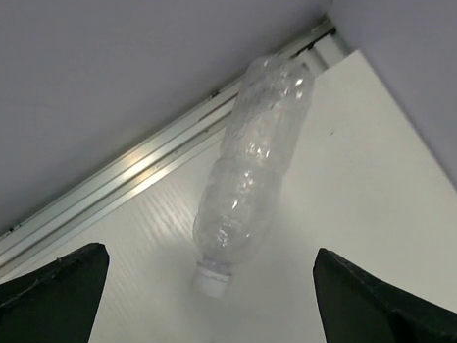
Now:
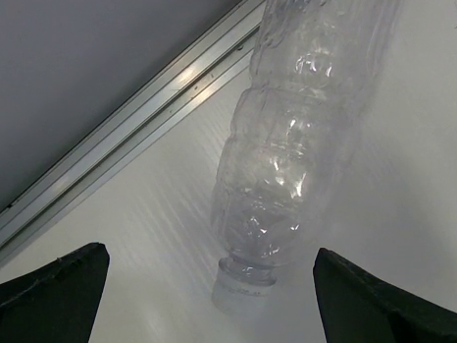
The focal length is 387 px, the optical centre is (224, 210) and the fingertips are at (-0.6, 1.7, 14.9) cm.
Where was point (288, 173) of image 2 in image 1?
[244, 206]
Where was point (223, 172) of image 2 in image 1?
[204, 204]
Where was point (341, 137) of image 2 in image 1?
[273, 187]
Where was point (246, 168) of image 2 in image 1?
[220, 202]
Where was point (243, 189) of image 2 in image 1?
[217, 214]
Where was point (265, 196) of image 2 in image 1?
[230, 218]
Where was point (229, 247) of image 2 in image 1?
[205, 251]
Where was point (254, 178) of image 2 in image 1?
[224, 208]
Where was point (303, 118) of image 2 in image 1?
[253, 176]
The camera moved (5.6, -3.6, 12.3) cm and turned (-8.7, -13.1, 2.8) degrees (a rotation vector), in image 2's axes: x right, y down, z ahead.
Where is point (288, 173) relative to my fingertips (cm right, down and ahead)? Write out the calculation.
Same point in image 1: (244, 206)
Lens distortion: small
Corrected for the turn = (244, 206) rotated by (8.7, 13.1, -2.8) degrees = (335, 142)
Parallax in x = 335 - 288 = 47 px
Pixels from centre = 335 - 224 = 111 px
Depth = (focal length * move right - pixels from centre * move ahead) / parallax = (387 * 5.6 - 111 * 12.3) / 47 = (2167.2 - 1365.3) / 47 = 801.9 / 47 = 17.1 cm
Right of the camera = (x - centre x) * depth / focal length = (288 - 224) * 17.1 / 387 = 2.8 cm
Down from the camera = (y - centre y) * depth / focal length = (173 - 210) * 17.1 / 387 = -1.6 cm
Offset = (right, down, depth) - fingertips = (2.8, -1.6, 17.1) - (-0.6, 1.7, 14.9) = (3.4, -3.3, 2.2) cm
If I closed now, would that point be between the fingertips? no
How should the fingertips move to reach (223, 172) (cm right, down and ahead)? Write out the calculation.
Same point in image 1: (204, 204)
Lens distortion: small
Corrected for the turn = (204, 204) rotated by (8.7, 13.1, -2.8) degrees = (292, 143)
Parallax in x = 292 - 223 = 69 px
Pixels from centre = 292 - 224 = 68 px
Depth = (focal length * move right - pixels from centre * move ahead) / parallax = (387 * 5.6 - 68 * 12.3) / 69 = (2167.2 - 836.4) / 69 = 1330.8 / 69 = 19.3 cm
Right of the camera = (x - centre x) * depth / focal length = (223 - 224) * 19.3 / 387 = 0.0 cm
Down from the camera = (y - centre y) * depth / focal length = (172 - 210) * 19.3 / 387 = -1.9 cm
Offset = (right, down, depth) - fingertips = (0.0, -1.9, 19.3) - (-0.6, 1.7, 14.9) = (0.6, -3.6, 4.4) cm
If I closed now, would that point be between the fingertips? no
